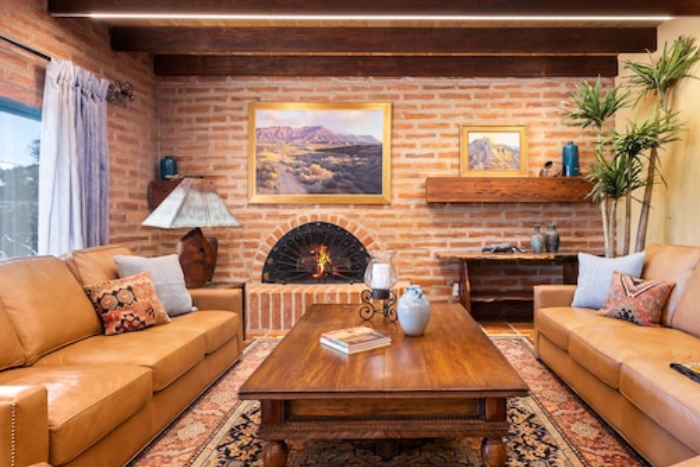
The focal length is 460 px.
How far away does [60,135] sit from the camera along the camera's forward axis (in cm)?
340

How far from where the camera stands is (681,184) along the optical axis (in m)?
3.41

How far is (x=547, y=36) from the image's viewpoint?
3.82m

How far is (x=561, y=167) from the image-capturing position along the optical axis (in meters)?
4.52

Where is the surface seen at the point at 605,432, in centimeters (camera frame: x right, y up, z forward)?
(127, -99, 222)

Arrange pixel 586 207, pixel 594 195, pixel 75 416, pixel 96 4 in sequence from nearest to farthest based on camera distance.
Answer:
1. pixel 75 416
2. pixel 96 4
3. pixel 594 195
4. pixel 586 207

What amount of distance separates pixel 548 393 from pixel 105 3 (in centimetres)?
392

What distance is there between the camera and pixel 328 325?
261 centimetres

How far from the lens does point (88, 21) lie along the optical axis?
150 inches

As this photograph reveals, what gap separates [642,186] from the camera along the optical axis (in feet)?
11.9

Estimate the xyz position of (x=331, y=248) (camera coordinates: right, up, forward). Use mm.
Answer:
(-182, -156, 4835)

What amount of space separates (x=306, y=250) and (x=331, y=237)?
29cm

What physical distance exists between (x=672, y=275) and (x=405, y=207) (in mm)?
2564

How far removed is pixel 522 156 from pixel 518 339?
1.89m

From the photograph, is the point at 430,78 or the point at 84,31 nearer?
the point at 84,31

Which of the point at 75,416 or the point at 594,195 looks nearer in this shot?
the point at 75,416

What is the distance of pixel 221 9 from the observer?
129 inches

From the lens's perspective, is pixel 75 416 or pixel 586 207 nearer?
pixel 75 416

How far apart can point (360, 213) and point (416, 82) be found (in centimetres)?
148

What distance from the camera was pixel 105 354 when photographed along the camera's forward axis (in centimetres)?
230

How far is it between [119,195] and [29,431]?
3.10 metres

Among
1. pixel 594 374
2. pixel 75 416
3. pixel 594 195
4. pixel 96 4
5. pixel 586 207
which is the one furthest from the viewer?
pixel 586 207

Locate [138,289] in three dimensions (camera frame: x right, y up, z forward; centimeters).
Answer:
(-122, -32, 281)
